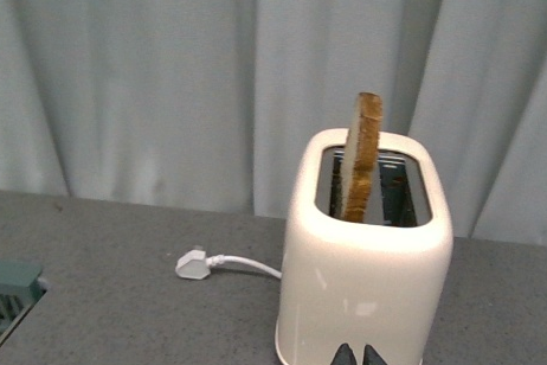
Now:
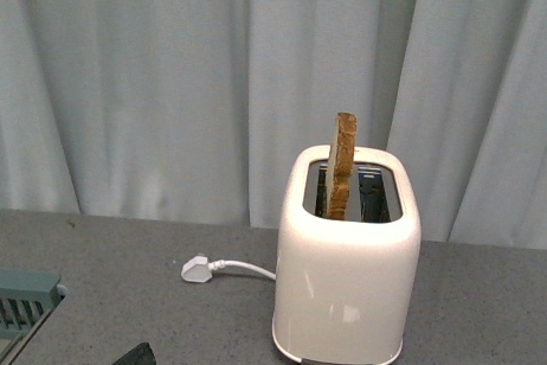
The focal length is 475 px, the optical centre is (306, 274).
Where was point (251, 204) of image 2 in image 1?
[255, 191]
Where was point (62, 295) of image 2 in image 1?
[43, 290]
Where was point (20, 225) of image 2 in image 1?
[3, 208]
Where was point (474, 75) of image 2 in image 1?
[512, 51]
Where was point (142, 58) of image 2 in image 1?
[135, 24]
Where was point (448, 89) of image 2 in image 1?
[481, 67]
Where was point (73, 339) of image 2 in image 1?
[52, 343]
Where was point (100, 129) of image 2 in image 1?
[89, 104]
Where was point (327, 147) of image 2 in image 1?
[344, 131]
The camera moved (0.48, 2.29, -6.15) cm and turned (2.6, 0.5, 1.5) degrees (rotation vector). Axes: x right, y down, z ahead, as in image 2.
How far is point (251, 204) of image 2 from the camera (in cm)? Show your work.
Same point in image 1: (255, 191)
Lens distortion: small
Without the rotation = (255, 191) rotated by (-2.6, -0.5, -1.5) degrees = (249, 214)
Disparity in y = 214 - 204 = 10 px
Pixels from centre = 214 - 274 = -60 px
Depth = (focal length * move down - pixels from centre * move ahead) / disparity = (475 * 2.29 - (-60) * (-6.15)) / 10 = (1087.75 - 369) / 10 = 718.75 / 10 = 71.9 cm
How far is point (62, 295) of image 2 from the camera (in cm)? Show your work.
Same point in image 1: (43, 290)
Lens distortion: small
Without the rotation = (43, 290) rotated by (-2.6, -0.5, -1.5) degrees = (38, 319)
Disparity in x = 38 - 62 = -24 px
Pixels from centre = 38 - 306 = -268 px
Depth = (focal length * move right - pixels from centre * move ahead) / disparity = (475 * 0.48 - (-268) * (-6.15)) / (-24) = (228 - 1648.2) / (-24) = -1420.2 / (-24) = 59.2 cm
